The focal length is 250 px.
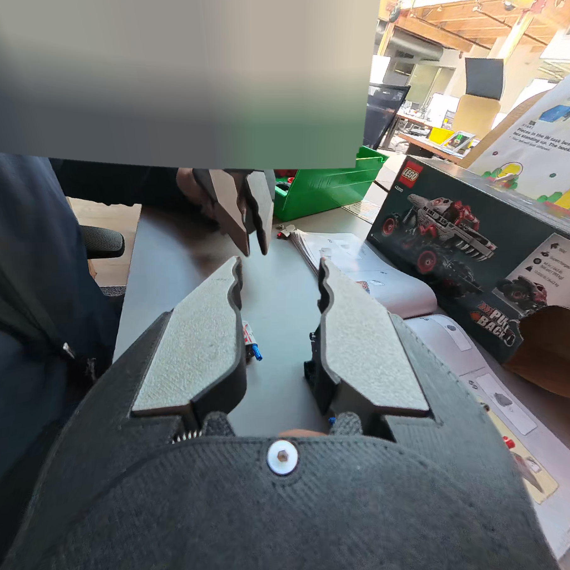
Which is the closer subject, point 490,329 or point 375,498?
point 375,498

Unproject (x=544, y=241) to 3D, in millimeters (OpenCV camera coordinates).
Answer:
(247, -42, 244)

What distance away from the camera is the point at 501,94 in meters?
1.56

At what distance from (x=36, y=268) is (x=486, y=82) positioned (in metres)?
2.36

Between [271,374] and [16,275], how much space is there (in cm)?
21.0

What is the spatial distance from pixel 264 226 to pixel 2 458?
0.863ft

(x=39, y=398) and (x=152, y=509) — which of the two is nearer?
(x=152, y=509)

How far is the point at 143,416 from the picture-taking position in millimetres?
60

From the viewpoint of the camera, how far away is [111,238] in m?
0.44

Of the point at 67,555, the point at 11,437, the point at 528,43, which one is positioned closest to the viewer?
the point at 67,555

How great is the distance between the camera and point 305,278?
0.33 metres

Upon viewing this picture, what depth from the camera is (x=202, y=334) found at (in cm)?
8.3

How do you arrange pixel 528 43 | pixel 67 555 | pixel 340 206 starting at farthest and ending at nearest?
pixel 528 43
pixel 340 206
pixel 67 555

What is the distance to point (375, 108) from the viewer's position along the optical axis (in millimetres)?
1538

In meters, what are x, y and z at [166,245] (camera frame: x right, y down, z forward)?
(-0.150, -0.050, 0.315)

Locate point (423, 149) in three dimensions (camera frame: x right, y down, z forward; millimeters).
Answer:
(1136, -1118, 2090)

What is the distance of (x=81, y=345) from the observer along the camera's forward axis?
0.24m

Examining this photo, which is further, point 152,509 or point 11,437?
point 11,437

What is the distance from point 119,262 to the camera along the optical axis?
1.34m

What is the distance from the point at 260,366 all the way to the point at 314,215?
0.34 meters

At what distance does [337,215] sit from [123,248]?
1.313 feet

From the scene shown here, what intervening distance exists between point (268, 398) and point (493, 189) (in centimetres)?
34.8

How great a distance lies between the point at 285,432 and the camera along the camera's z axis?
185 mm
